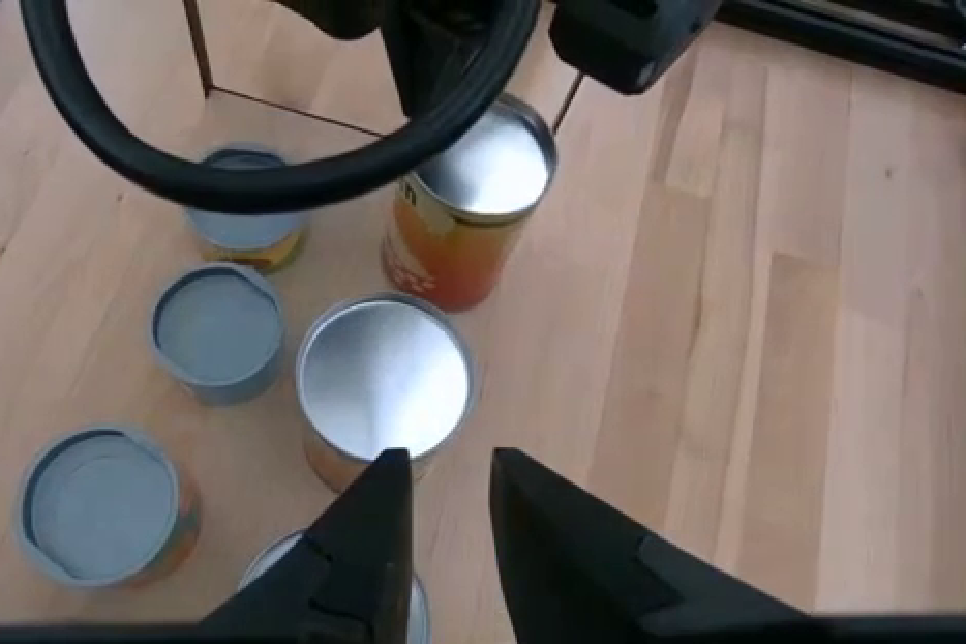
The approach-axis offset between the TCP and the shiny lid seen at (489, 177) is 20.2 cm.
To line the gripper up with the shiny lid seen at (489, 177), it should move 2.7 cm to the right and 3.3 cm up.
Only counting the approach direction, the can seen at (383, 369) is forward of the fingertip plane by 14.3 cm.
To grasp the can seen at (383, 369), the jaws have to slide left.
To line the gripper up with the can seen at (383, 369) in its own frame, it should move 1.8 cm to the left and 3.3 cm down.
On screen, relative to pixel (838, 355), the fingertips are lower.
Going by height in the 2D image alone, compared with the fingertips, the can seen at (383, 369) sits higher.
